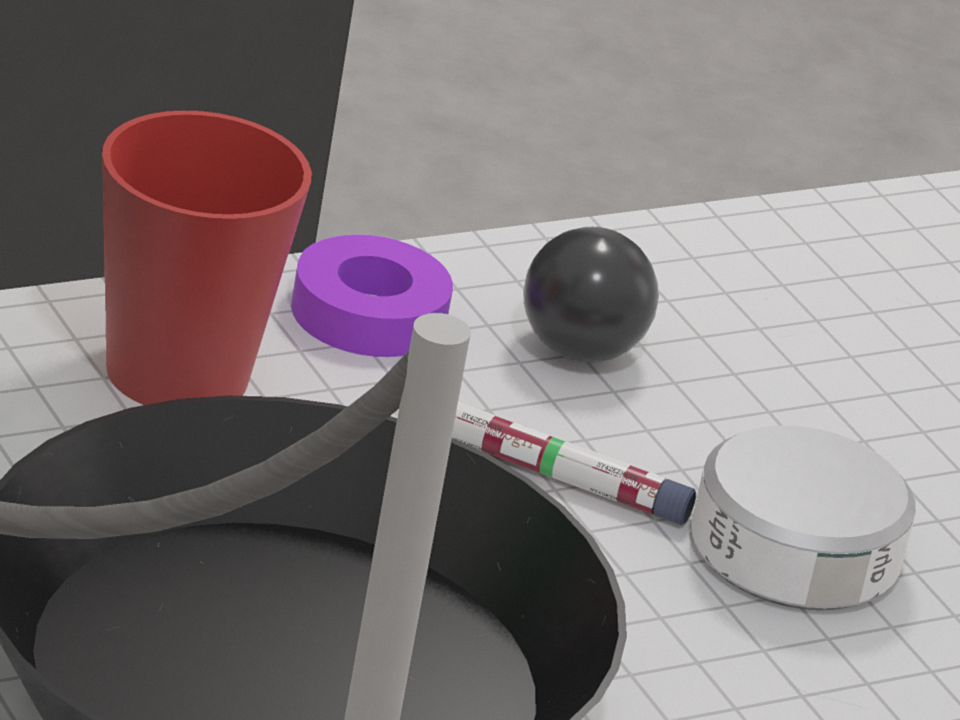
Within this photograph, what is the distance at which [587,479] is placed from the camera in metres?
1.690

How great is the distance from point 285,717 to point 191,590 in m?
0.081

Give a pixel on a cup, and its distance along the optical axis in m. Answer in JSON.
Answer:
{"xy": [190, 262], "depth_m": 1.651}

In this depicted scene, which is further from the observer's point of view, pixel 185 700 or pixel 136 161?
pixel 136 161

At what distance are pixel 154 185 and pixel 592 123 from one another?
195.7 cm

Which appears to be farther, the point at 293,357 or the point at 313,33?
the point at 313,33

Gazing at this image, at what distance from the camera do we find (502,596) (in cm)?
161.0

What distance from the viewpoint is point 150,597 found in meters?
1.585

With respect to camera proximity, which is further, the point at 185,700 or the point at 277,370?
the point at 277,370

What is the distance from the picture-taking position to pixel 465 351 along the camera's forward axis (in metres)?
1.249

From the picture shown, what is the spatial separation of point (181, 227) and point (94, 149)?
1.120 metres

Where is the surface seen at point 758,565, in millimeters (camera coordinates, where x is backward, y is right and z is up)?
(-1642, 108, -80)

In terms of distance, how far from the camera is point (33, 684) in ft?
4.841

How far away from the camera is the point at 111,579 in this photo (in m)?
1.590

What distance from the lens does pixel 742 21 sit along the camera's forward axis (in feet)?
12.652

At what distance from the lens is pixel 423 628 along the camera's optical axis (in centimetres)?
159.5

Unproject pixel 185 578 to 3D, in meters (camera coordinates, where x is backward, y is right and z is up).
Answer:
(-1.598, -0.111, -0.082)

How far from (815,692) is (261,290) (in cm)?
27.1

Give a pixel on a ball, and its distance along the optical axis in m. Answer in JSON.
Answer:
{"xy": [590, 294], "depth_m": 1.744}
